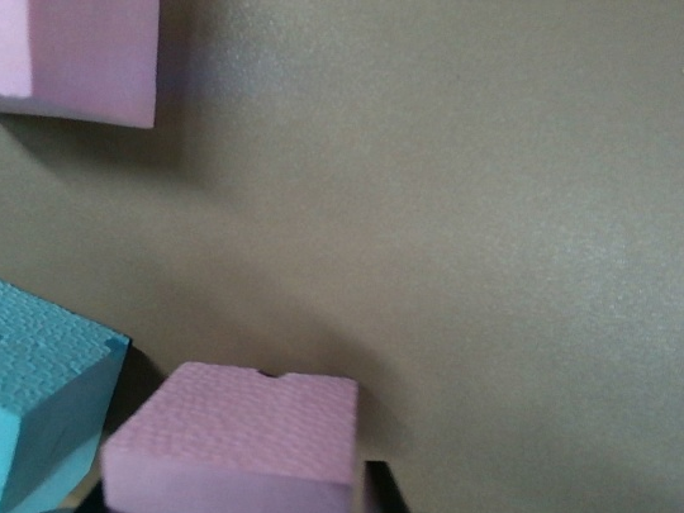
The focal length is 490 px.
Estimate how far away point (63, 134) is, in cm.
15.8
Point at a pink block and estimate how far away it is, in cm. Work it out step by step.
Position in the image: (229, 469)
Edge pixels: (105, 485), (351, 485)
Size in the image = 351 - 105 = 246 px
Actual size ≈ 5.9 cm
Distance = focal length · actual size / size in the image = 490 · 5.9 / 246 = 11.8 cm
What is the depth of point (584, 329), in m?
0.147
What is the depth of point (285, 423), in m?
0.131
